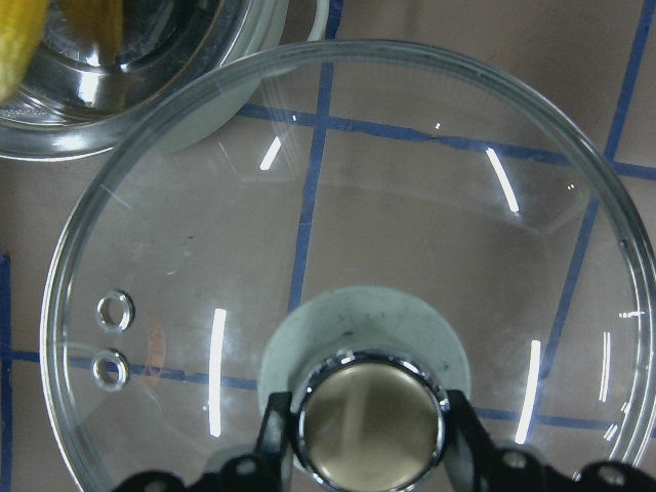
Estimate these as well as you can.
real distance the point at (606, 117) to the point at (479, 190) ... 11.3 centimeters
camera depth of the point at (268, 60) ... 18.2 centimeters
far object the point at (634, 194) vs the point at (386, 405) ... The point at (634, 194)
measured depth of the point at (606, 117) ... 38.0 centimeters
direct distance the point at (554, 366)–the point at (386, 405) ... 35.6 centimeters
the point at (554, 366) depth from viewpoint ... 43.0 centimeters
